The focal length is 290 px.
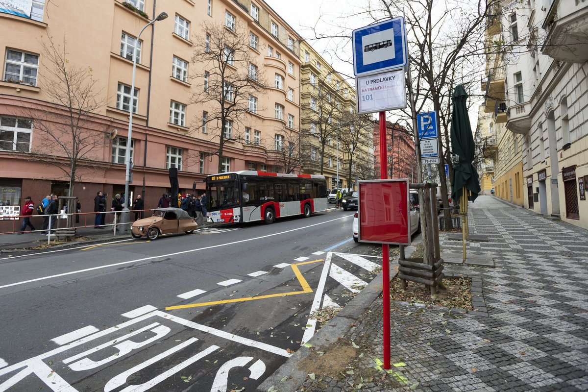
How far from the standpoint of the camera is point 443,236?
35.6 ft

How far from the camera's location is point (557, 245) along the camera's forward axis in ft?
28.2

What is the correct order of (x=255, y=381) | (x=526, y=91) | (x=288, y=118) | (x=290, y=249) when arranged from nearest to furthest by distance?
(x=255, y=381) < (x=290, y=249) < (x=526, y=91) < (x=288, y=118)

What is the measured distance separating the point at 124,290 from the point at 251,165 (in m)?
25.7

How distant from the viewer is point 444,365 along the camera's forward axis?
9.13ft

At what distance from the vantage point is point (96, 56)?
18.0 meters

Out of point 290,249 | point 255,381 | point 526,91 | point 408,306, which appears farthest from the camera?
point 526,91

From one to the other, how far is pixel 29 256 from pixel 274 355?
10.4 metres

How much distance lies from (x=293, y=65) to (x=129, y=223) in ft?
106

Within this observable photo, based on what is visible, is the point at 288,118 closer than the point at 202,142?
No

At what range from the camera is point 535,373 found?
261 centimetres

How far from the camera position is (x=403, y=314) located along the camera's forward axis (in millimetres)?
4066

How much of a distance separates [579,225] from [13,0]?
95.1 feet

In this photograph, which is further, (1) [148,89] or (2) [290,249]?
(1) [148,89]

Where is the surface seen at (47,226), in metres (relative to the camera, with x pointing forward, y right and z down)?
(13.01, -11.08, 1.38)

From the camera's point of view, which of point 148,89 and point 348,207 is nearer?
point 148,89

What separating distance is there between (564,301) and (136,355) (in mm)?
5890

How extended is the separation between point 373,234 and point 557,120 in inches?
683

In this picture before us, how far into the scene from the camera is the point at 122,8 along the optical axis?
64.7 feet

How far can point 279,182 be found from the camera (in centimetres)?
1938

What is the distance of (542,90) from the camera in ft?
54.9

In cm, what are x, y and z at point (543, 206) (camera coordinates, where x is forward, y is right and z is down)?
(1798, 1551, 65)

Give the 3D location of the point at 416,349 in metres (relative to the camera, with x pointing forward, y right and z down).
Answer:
(3.10, 1.31, 1.64)
